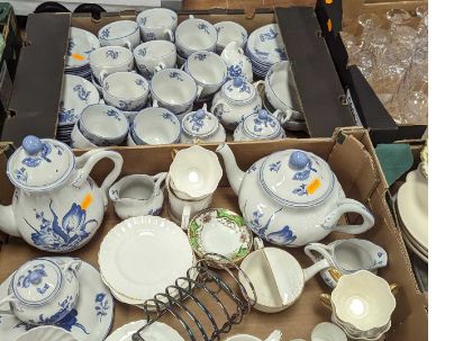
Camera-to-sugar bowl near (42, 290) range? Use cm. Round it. Somewhere near 94 cm.
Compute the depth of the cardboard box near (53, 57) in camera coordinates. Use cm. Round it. Roughly 118 cm.
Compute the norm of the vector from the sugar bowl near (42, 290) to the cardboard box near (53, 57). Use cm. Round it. Around 44 cm.
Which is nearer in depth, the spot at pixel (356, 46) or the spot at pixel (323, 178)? It looks like the spot at pixel (323, 178) is nearer.
